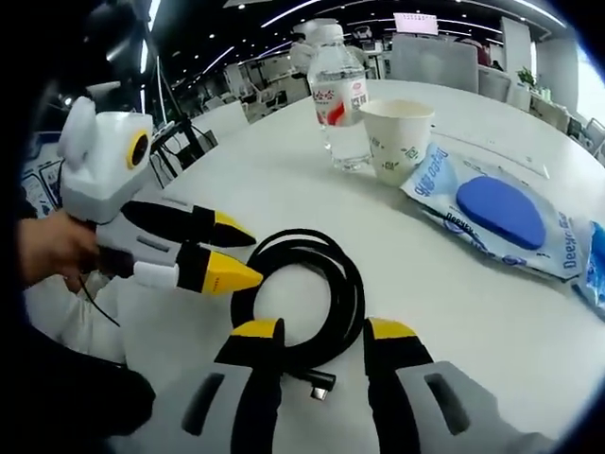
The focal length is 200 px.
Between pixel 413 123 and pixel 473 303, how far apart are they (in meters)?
0.159

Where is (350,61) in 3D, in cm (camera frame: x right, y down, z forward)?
(3.4, -17.8, 15.2)

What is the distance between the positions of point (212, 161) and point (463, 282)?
0.543 meters

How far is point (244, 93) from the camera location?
150.36 inches

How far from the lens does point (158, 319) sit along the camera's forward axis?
0.167 meters

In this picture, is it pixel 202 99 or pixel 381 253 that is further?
pixel 202 99

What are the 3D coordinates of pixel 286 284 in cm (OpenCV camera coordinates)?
(-2.7, 4.6, 16.8)

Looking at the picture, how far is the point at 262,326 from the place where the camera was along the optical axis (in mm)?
94

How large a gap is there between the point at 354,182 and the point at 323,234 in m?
0.090

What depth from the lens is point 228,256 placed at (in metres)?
0.140

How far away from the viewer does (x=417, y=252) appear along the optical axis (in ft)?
0.514

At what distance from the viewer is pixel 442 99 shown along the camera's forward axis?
431 millimetres

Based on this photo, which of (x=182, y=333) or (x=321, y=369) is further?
(x=182, y=333)

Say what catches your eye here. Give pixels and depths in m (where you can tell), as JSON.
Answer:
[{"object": "bottle", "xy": [342, 99], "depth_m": 0.173}, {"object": "cable", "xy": [351, 288]}]

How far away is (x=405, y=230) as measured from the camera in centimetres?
17.4

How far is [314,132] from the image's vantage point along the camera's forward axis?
1.232ft

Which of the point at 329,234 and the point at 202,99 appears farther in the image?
the point at 202,99

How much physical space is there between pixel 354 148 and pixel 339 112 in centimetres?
5.2
